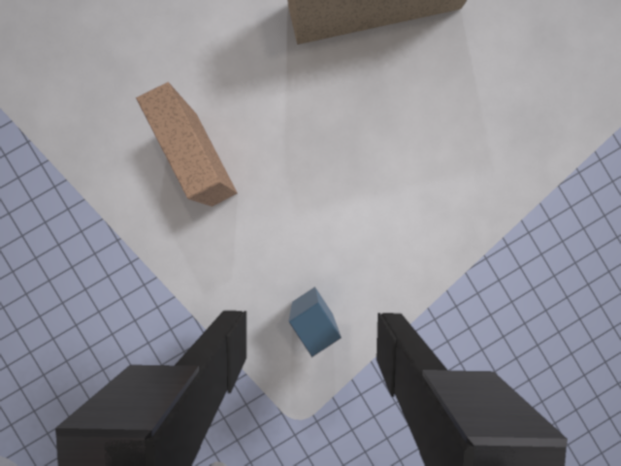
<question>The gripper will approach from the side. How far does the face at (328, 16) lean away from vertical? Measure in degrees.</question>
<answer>0°</answer>
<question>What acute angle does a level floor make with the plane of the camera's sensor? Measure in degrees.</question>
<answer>1°</answer>
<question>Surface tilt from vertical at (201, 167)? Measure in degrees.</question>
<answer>90°</answer>
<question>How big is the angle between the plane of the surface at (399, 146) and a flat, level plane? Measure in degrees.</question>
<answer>0°</answer>
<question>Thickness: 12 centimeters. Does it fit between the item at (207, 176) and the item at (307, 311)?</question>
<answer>no</answer>
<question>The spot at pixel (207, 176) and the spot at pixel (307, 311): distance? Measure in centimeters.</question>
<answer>9 centimeters</answer>
